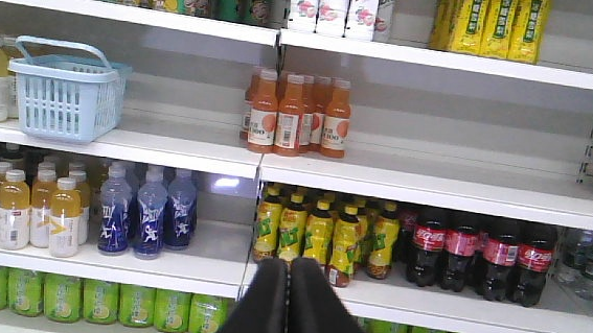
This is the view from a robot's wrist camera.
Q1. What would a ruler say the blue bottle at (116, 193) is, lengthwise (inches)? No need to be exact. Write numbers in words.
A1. Nine inches.

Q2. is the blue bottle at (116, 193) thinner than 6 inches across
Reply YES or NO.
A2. YES.

